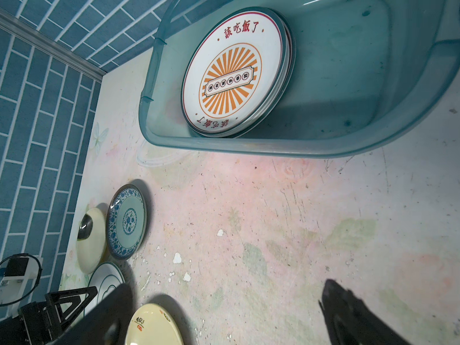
How much more forward travel do the fingers need to be level with the pale yellow plate @ (153, 328) in m?
=> ~0.132 m.
Report fingertip-to-plastic bin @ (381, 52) range. [m]
=> ~0.286 m.
Tell me how much farther the gripper must advance to line up with the teal floral plate @ (126, 219). [m]
=> ~0.290 m.
Left or right of the gripper: the teal floral plate @ (126, 219)?
=> Left.
